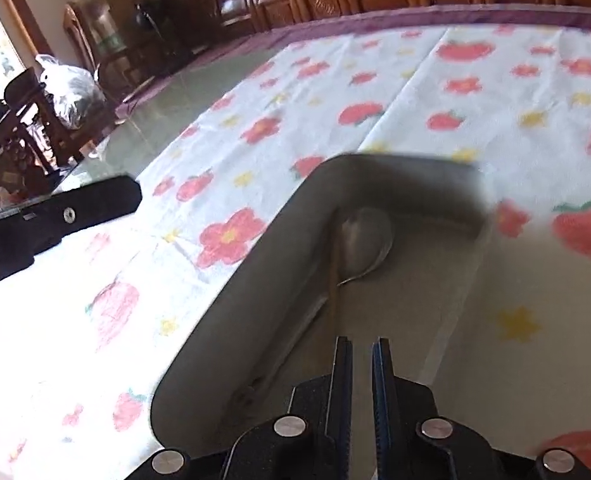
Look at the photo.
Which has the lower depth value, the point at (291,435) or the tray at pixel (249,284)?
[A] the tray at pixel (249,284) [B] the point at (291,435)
B
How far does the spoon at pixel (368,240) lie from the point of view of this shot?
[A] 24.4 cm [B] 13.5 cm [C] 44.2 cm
A
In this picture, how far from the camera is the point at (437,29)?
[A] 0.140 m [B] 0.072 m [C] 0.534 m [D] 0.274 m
C
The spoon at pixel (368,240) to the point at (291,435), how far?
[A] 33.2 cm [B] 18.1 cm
B
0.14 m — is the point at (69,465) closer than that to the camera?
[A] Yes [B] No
B
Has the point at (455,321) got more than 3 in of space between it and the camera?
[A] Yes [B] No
A
